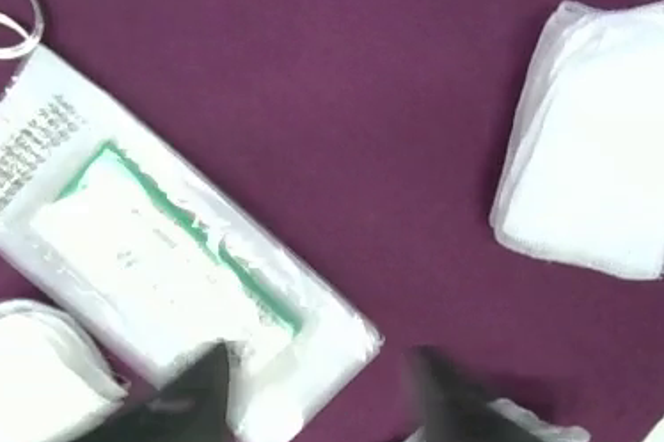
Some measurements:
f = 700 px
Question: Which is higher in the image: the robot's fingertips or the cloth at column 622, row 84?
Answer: the cloth at column 622, row 84

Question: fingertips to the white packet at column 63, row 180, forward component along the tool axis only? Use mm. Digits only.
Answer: 71

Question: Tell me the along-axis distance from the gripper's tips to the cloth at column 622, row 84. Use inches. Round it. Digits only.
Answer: 3

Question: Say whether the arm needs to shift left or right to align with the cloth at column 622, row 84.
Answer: right

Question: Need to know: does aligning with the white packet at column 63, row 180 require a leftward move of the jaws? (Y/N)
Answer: Y

